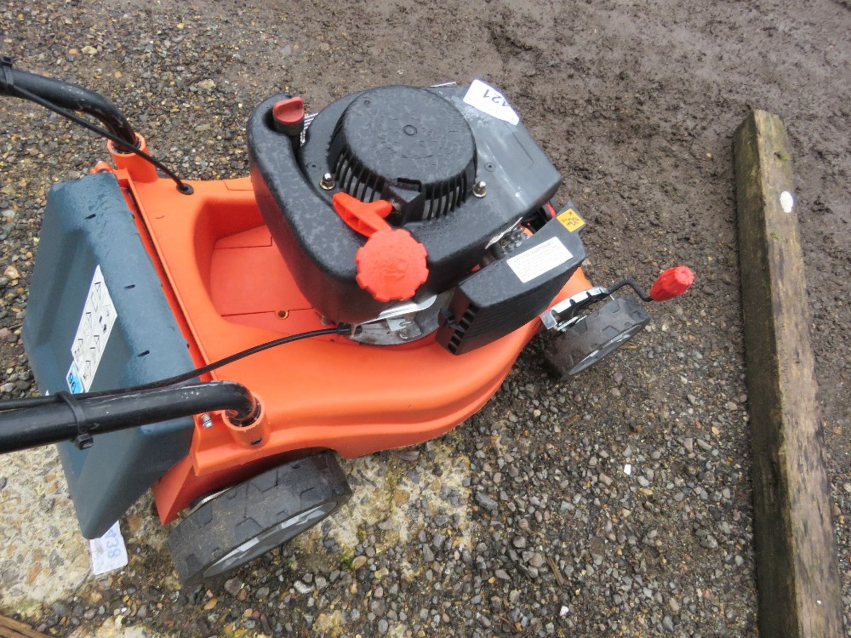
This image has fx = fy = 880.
How long is the black plastic wheel at 257,516 in reality? Report lengths in meters. Number only.
=> 0.20
Is the breadth of the black engine cover smaller than 0.2 metres? (yes/no)
=> no
Estimate depth: the black engine cover. Report lengths in meters. Number only.
=> 0.82
